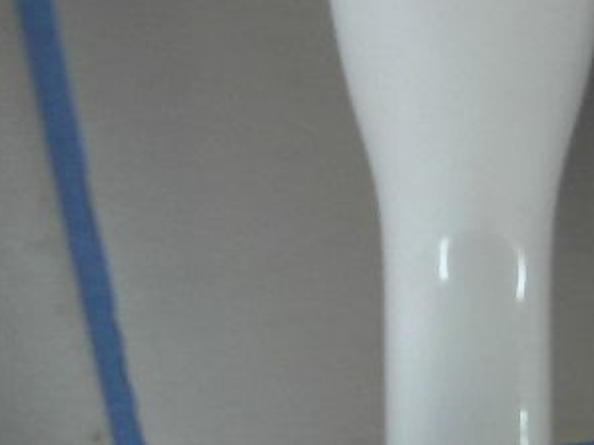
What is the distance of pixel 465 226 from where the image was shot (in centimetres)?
12.4

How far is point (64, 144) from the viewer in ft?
0.873

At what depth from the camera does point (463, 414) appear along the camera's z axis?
0.124 meters

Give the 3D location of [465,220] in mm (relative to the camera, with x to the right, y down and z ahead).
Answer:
(23, 0, 124)

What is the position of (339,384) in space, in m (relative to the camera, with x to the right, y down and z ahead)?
(0.013, 0.050, 0.282)

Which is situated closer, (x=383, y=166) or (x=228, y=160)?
(x=383, y=166)

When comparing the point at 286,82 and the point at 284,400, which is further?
the point at 284,400

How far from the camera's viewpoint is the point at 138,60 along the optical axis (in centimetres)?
25.8

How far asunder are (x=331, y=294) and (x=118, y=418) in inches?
3.06

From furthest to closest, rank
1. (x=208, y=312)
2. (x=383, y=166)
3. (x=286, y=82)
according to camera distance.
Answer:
1. (x=208, y=312)
2. (x=286, y=82)
3. (x=383, y=166)

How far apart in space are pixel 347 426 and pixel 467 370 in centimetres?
16.8

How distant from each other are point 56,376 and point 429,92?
7.74 inches

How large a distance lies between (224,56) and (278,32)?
0.052 ft

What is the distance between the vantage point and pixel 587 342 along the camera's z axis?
0.273 metres

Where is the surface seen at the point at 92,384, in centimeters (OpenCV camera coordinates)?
(-6.2, 4.9, 28.6)

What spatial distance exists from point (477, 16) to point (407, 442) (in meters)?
0.058

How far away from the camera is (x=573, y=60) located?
0.125 metres

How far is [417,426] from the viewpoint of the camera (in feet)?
0.414

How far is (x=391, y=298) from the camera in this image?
13.2 cm

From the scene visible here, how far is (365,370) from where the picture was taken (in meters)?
0.280

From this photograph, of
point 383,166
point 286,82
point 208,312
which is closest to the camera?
point 383,166

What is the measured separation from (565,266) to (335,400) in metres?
0.081
